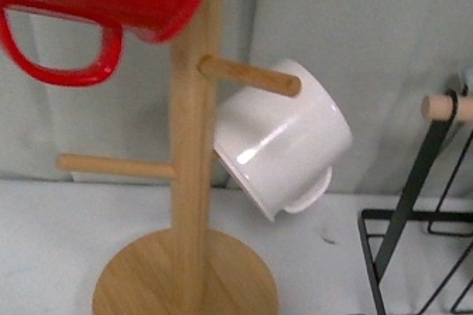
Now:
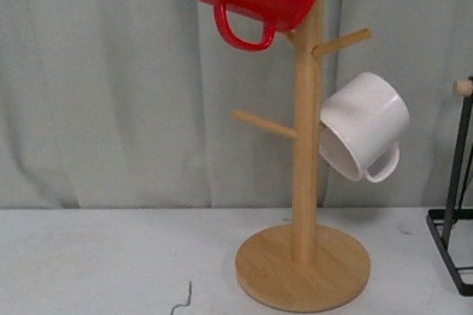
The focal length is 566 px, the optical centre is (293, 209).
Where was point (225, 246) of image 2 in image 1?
[85, 259]
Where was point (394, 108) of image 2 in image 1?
[328, 130]
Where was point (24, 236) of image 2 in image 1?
out of view
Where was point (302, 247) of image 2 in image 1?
[185, 294]
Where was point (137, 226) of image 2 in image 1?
out of view
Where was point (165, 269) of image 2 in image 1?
out of view
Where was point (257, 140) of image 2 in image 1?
[130, 118]
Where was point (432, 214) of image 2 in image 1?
[366, 215]
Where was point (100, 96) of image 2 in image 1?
out of view
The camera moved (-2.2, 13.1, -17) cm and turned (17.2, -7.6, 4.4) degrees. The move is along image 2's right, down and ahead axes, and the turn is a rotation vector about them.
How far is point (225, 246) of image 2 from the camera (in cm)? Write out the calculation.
Same point in image 1: (85, 259)
Lens distortion: small
Corrected for the turn = (85, 259) rotated by (-17.2, 7.6, -4.4) degrees = (166, 449)
Disparity in y = 449 - 246 = 203 px
Pixels from centre = 449 - 209 = 240 px
Depth = (focal length · move down - pixels from centre · move ahead) / disparity = (566 · 13.1 - 240 · (-17)) / 203 = (7414.6 - (-4080)) / 203 = 11494.6 / 203 = 56.6 cm
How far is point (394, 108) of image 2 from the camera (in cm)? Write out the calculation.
Same point in image 1: (328, 130)
Lens distortion: small
Corrected for the turn = (328, 130) rotated by (-17.2, 7.6, -4.4) degrees = (405, 296)
Disparity in y = 296 - 108 = 188 px
Pixels from centre = 296 - 209 = 87 px
Depth = (focal length · move down - pixels from centre · move ahead) / disparity = (566 · 13.1 - 87 · (-17)) / 188 = (7414.6 - (-1479)) / 188 = 8893.6 / 188 = 47.3 cm
